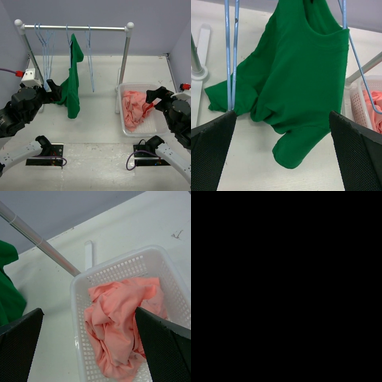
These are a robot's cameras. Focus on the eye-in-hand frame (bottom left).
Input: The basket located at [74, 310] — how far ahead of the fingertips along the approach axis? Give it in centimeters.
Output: ~13.7 centimeters
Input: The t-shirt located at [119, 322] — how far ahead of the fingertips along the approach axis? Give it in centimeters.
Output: ~7.4 centimeters
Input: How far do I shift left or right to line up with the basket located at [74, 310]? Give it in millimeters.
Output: left: 39 millimeters
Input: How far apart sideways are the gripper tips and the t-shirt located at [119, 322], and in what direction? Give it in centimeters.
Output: right: 6.1 centimeters
